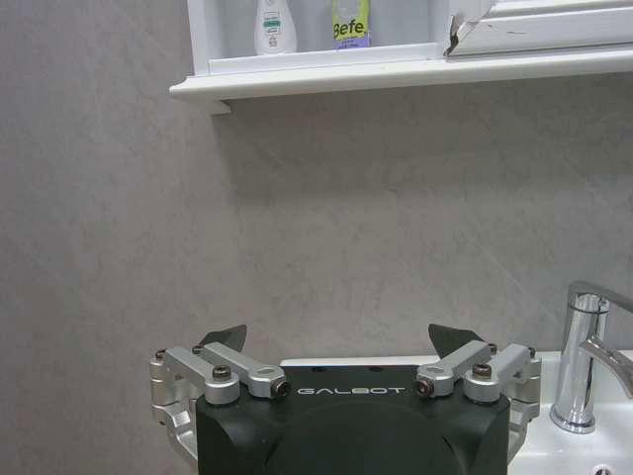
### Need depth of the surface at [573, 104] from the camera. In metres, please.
0.352 m

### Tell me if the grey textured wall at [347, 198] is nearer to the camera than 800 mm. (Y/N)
Y

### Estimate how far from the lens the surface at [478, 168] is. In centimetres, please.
36.7 cm

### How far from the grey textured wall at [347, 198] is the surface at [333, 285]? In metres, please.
0.089 m

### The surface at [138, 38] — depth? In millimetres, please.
367 mm

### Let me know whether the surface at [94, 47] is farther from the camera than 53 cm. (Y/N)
N

